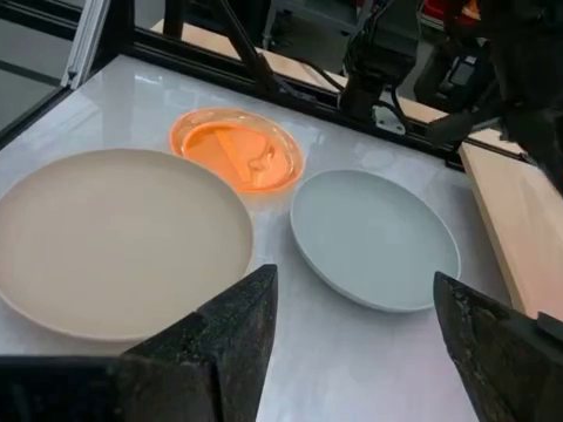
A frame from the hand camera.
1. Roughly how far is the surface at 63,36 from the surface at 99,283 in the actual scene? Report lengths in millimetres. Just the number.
421
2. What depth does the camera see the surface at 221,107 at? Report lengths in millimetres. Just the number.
520
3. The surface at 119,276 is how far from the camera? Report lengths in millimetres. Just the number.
307
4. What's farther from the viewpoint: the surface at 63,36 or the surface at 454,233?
surface at 63,36
